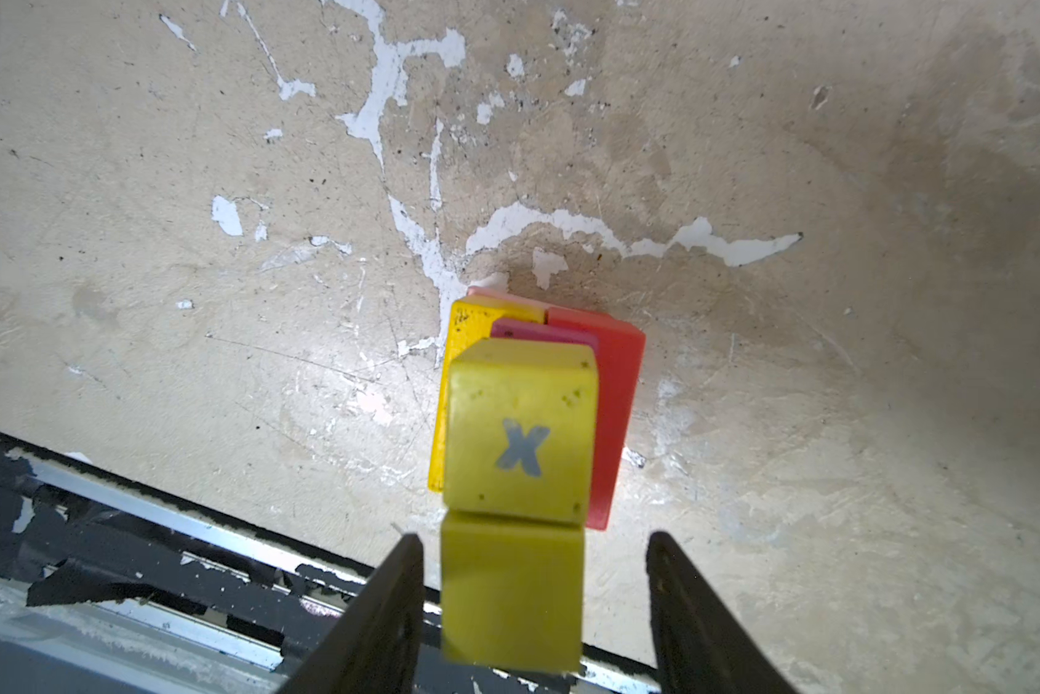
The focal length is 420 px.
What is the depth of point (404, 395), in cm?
18.9
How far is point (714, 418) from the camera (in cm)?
18.7
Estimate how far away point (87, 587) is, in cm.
20.0
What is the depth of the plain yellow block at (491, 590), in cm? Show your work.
True size ≈ 2.9 cm
Edge pixels: (441, 589), (582, 594)
Apparent size = √((582 - 441)² + (594 - 589)²) = 141 px
Depth = focal length · true size / apparent size = 420 · 2.9 / 141 = 8.6 cm
